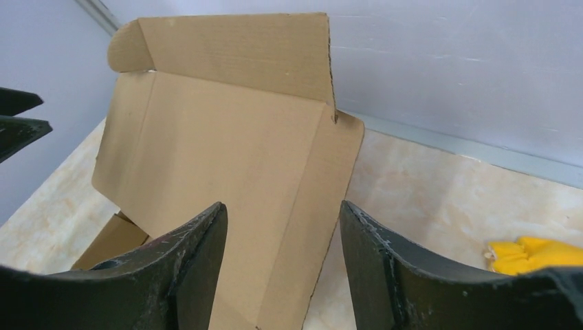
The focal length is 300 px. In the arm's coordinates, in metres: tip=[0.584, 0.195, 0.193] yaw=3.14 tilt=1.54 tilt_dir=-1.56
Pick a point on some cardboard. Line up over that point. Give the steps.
Cardboard: at (227, 132)
Where the gripper would land: (319, 251)
Error right in the picture ≈ -0.074 m
Error up in the picture ≈ 0.118 m
Picture right, in the arm's axes = (cos(yaw), sin(yaw)) = (cos(3.14), sin(3.14)) = (-1.000, 0.002)
Picture up, in the arm's axes = (-sin(yaw), cos(yaw)) = (-0.002, -1.000)
Move = error right × picture right + error up × picture up = -0.074 × (-1.000, 0.002) + 0.118 × (-0.002, -1.000) = (0.074, -0.118) m
New position = tip + move = (0.584, 0.195) + (0.074, -0.118) = (0.658, 0.077) m
Distance to move = √(0.074² + (-0.118)²) = 0.139 m
Lined up already (within 0.02 m)? 0.139 ≥ 0.02, so no
